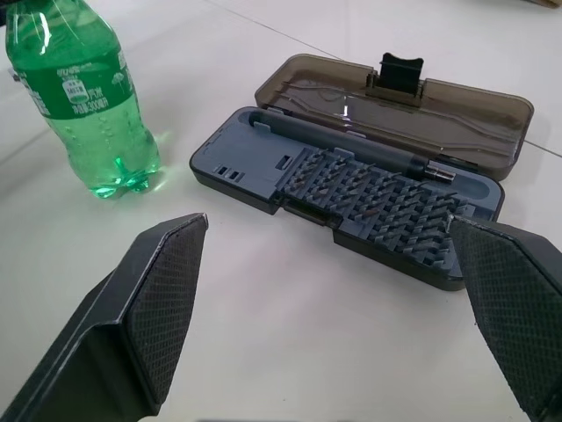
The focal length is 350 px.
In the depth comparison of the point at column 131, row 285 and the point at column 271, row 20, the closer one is the point at column 131, row 285.
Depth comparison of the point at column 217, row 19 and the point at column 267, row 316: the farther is the point at column 217, row 19.
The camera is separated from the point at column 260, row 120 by 27.5 cm.
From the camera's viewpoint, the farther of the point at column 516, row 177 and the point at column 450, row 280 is the point at column 516, row 177.
